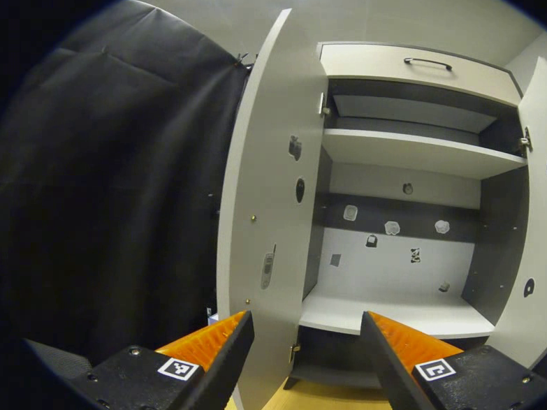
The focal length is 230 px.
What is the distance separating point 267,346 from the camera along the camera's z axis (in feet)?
0.838

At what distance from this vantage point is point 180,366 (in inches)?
2.56

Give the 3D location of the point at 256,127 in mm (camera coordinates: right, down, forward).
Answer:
(-18, -83, 199)

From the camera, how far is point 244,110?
0.621 feet

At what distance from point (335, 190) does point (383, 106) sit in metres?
0.320

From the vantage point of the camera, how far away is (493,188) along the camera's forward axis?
38.2cm

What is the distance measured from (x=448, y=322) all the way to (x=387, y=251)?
0.981 feet

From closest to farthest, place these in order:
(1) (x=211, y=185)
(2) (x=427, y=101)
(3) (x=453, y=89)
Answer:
(3) (x=453, y=89)
(2) (x=427, y=101)
(1) (x=211, y=185)

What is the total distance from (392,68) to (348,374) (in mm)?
828

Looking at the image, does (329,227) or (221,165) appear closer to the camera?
(329,227)

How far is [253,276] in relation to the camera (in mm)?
221

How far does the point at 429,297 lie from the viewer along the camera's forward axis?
0.492 meters

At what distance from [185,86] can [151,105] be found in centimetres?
17.2

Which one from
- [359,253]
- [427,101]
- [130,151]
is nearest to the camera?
[427,101]

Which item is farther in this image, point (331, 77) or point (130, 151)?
point (130, 151)

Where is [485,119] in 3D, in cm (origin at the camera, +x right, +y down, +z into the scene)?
(54.1, -28.1, 34.4)

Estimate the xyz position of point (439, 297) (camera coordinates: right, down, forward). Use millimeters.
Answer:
(483, 314, 474)

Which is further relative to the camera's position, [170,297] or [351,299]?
[170,297]

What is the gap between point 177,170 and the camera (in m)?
0.675

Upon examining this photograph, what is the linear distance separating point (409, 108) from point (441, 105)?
95 millimetres

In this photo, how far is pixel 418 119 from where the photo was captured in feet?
1.703

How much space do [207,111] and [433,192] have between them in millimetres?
839

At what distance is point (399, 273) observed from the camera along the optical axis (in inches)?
21.65
